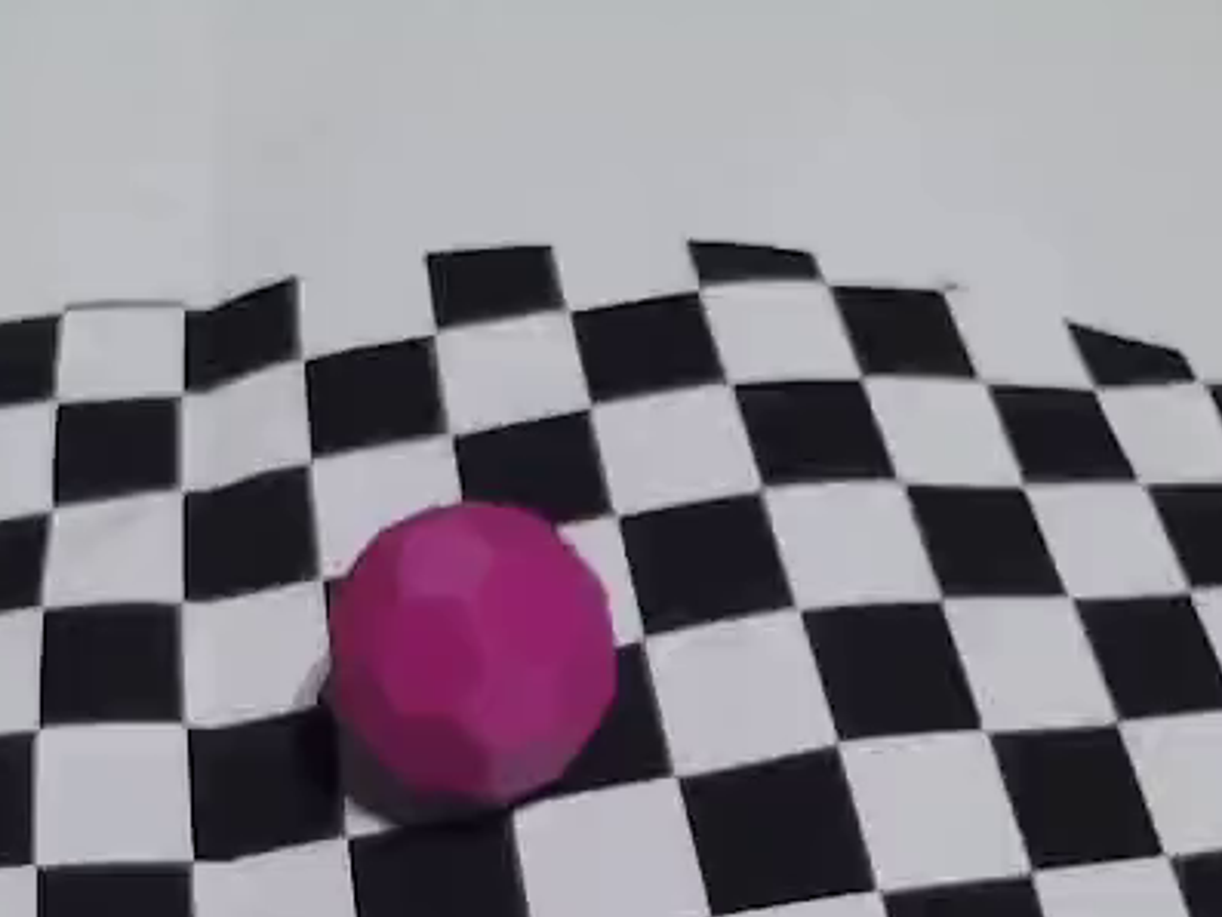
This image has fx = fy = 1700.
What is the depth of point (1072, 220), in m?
0.274
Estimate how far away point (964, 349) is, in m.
0.250
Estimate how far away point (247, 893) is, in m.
0.196
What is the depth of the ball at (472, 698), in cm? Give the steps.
Real size ≈ 3.4 cm
Endpoints: (472, 503), (472, 804)
Apparent size = 804 - 503 = 301 px
Distance = focal length * real size / apparent size = 1700 * 3.4 / 301 = 19.2 cm
